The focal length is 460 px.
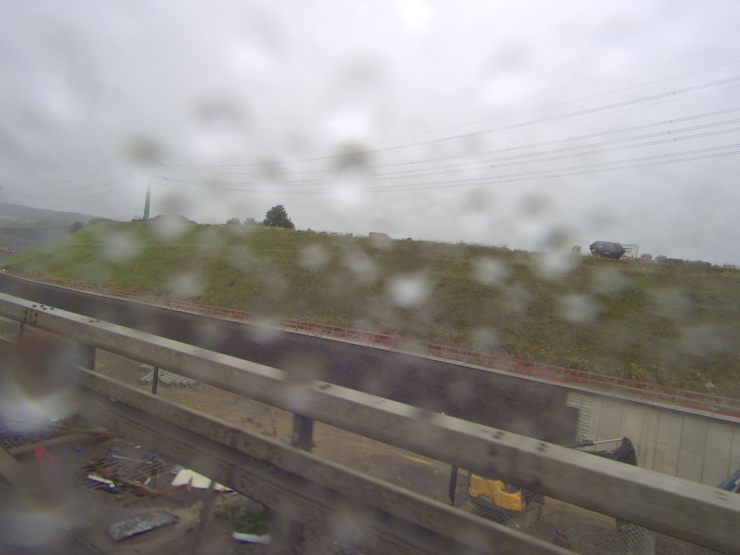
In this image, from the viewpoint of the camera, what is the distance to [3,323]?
4.25m

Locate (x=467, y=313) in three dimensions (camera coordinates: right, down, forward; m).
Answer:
(10.00, 3.53, 46.82)

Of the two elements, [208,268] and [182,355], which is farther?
[208,268]

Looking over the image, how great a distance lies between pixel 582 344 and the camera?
129ft

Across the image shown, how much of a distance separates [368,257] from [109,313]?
4510 centimetres

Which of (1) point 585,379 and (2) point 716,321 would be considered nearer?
(1) point 585,379

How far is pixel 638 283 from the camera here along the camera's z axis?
44.4 meters

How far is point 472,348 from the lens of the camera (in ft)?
137

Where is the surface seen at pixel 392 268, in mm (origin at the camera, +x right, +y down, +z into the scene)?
(2913, -1160, 59207)

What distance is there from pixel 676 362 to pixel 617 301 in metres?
8.57

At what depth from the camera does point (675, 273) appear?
44679 mm

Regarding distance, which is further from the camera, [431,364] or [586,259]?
[586,259]

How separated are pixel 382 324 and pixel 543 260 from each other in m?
22.1

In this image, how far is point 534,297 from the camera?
4628 cm

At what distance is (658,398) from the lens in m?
31.2

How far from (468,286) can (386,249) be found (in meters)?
20.4

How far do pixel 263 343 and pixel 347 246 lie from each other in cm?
2646

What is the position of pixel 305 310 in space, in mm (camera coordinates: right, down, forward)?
(-7995, 3896, 55644)

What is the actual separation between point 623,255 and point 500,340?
105 ft

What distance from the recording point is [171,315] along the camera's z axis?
6398 cm

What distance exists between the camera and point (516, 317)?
145ft

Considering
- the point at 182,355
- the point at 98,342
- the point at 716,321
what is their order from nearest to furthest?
the point at 716,321 → the point at 182,355 → the point at 98,342

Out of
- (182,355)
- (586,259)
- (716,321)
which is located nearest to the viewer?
(716,321)
